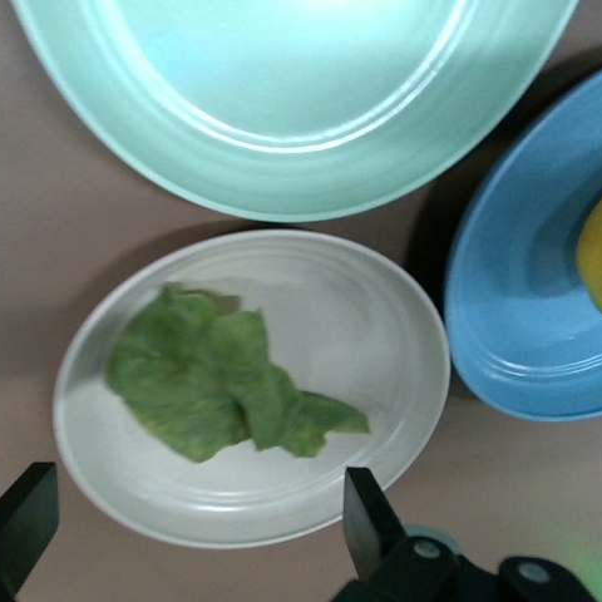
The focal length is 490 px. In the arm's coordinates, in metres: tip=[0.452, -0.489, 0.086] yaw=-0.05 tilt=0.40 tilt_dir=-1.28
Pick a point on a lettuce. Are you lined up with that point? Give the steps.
Lettuce: at (191, 366)
Where the gripper would land: (186, 369)
Gap right in the image ≈ 0.003 m
Gap up in the image ≈ 0.002 m
Image right, in the arm's axes = (cos(yaw), sin(yaw)) = (cos(-0.05), sin(-0.05)) = (0.999, -0.050)
Image up, in the arm's axes = (-sin(yaw), cos(yaw)) = (0.050, 0.999)
Move = gap right * image right + gap up * image up = 0.003 * (0.999, -0.050) + 0.002 * (0.050, 0.999) = (0.003, 0.002) m
New position = tip + move = (0.452, -0.489) + (0.003, 0.002) = (0.455, -0.487) m
Length of the move = sqrt(0.003^2 + 0.002^2) = 0.004 m
Lined up (within 0.02 m)? 0.004 < 0.02, so yes
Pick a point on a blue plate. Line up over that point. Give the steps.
Blue plate: at (536, 351)
Where the gripper would land: (186, 369)
Gap right in the image ≈ 0.199 m
Gap up in the image ≈ -0.021 m, after correcting for the viewing angle (in raw pixels, the point is above the landing spot)
Image right, in the arm's axes = (cos(yaw), sin(yaw)) = (cos(-0.05), sin(-0.05)) = (0.999, -0.050)
Image up, in the arm's axes = (-sin(yaw), cos(yaw)) = (0.050, 0.999)
Move = gap right * image right + gap up * image up = 0.199 * (0.999, -0.050) + (-0.021) * (0.050, 0.999) = (0.198, -0.031) m
New position = tip + move = (0.452, -0.489) + (0.198, -0.031) = (0.650, -0.520) m
Length of the move = sqrt(0.198^2 + (-0.031)^2) = 0.200 m
Lined up already (within 0.02 m)? 0.200 >= 0.02, so no
